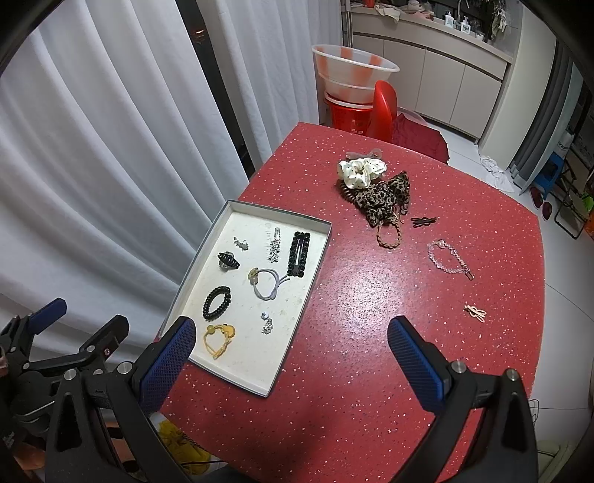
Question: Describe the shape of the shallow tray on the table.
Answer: The tray is rectangular.

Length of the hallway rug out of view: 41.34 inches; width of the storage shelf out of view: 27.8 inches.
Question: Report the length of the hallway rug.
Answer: The hallway rug is 41.34 inches long.

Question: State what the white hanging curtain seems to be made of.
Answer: Fabric

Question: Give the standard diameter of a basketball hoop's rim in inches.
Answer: 18 inches

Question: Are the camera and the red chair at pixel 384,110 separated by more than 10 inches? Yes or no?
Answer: Yes

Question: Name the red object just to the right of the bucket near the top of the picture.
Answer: It is a red chair.

